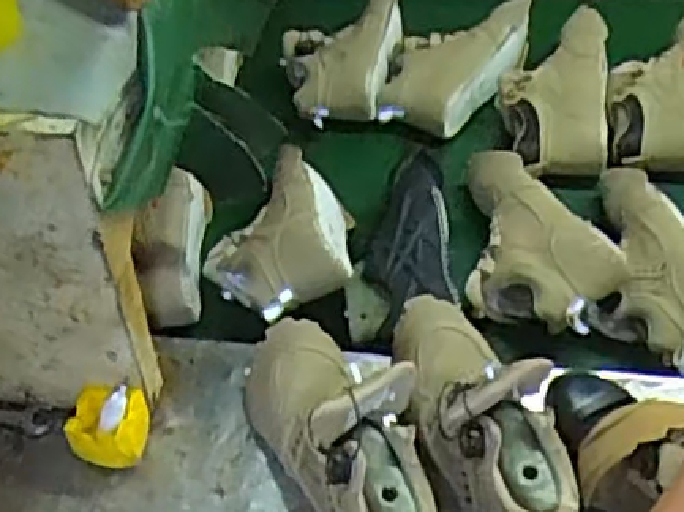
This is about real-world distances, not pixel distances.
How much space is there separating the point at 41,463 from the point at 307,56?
67.9cm

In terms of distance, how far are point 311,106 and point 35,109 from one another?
0.637 m

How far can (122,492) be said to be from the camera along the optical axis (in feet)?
2.756

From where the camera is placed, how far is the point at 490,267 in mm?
1016

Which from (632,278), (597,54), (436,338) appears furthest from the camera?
(597,54)

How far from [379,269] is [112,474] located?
0.353 metres

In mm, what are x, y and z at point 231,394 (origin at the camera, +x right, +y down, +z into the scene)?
(-109, 136, 916)

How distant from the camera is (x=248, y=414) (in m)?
0.892

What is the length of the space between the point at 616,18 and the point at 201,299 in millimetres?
693

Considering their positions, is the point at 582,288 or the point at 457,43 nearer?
the point at 582,288

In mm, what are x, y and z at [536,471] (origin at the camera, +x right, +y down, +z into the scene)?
(151, 168, 740)

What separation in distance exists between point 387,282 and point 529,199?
7.09 inches

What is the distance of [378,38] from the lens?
126.5 centimetres

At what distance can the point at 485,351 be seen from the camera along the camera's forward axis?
2.902 feet

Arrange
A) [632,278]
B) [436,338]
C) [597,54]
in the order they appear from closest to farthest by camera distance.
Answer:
[436,338] < [632,278] < [597,54]

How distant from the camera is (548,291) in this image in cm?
97.3

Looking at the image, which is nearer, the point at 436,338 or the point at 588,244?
the point at 436,338

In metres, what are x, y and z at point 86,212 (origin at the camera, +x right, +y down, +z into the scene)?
(-0.193, -0.033, 0.702)

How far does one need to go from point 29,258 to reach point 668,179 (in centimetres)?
75.7

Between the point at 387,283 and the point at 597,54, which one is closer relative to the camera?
the point at 387,283

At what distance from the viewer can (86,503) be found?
0.829 metres

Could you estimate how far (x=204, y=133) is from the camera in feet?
3.020

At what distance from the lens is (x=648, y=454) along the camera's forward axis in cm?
75.7
